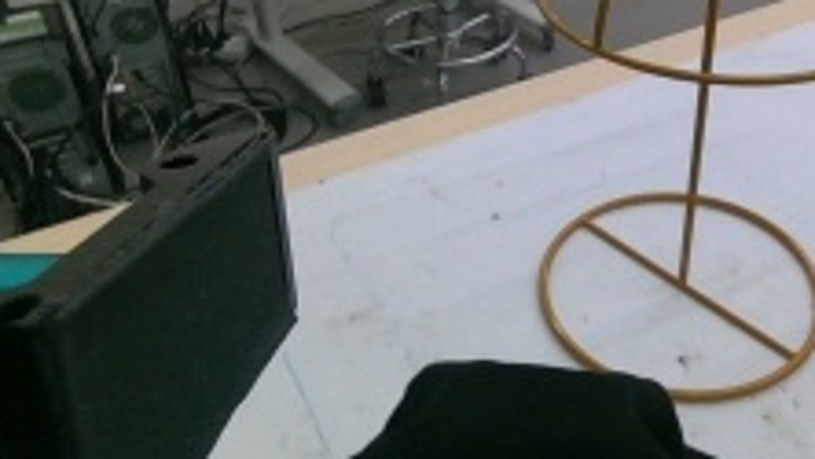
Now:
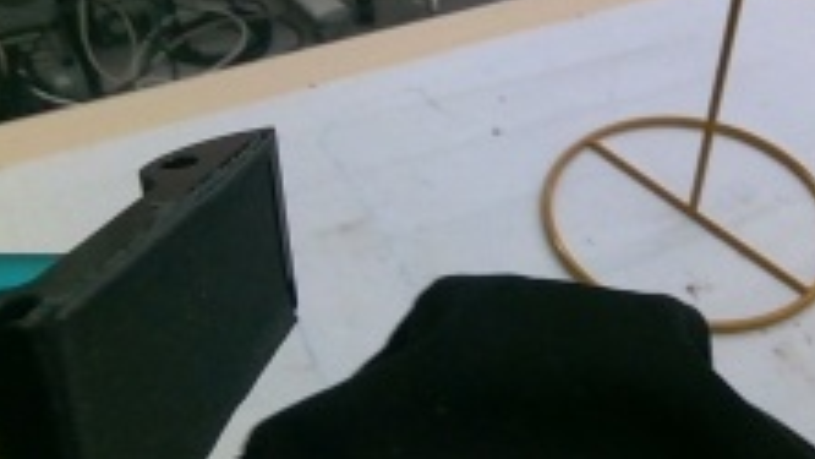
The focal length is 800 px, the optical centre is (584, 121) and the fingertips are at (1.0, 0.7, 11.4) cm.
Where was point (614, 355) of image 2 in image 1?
[571, 435]
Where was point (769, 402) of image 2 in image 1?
out of view
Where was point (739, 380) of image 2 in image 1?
[728, 446]
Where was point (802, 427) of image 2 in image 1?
out of view
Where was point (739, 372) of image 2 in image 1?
[730, 439]
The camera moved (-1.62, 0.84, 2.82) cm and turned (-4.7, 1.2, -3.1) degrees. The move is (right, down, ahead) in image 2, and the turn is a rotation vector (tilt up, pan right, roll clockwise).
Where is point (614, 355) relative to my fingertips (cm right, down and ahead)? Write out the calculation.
In image 1: (571, 435)
Lens distortion: small
Without the rotation = (571, 435) rotated by (4.7, -1.2, 3.1) degrees = (540, 360)
Shift in x = 540 - 614 = -74 px
Pixels from centre = 540 - 584 = -44 px
Depth = (focal length * move right - pixels from centre * move ahead) / shift = (800 * (-1.62) - (-44) * 2.82) / (-74) = (-1296 - (-124.08)) / (-74) = -1171.92 / (-74) = 15.8 cm
Right of the camera = (x - centre x) * depth / focal length = (614 - 584) * 15.8 / 800 = 0.6 cm
Down from the camera = (y - centre y) * depth / focal length = (355 - 121) * 15.8 / 800 = 4.6 cm
Offset = (right, down, depth) - fingertips = (0.6, 4.6, 15.8) - (1.0, 0.7, 11.4) = (-0.4, 3.9, 4.4) cm
If I closed now, would that point be between the fingertips? no
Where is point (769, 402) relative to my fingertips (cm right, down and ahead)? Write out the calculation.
In image 1: out of view, so can't triangulate
Depth ~ 34.4 cm
Right of the camera = (x - centre x) * depth / focal length = (769 - 584) * 34.4 / 800 = 8.0 cm
Down from the camera = (y - centre y) * depth / focal length = (402 - 121) * 34.4 / 800 = 12.1 cm
Offset = (right, down, depth) - fingertips = (8.0, 12.1, 34.4) - (1.0, 0.7, 11.4) = (7.0, 11.4, 23.0) cm
If I closed now, would that point be between the fingertips? no
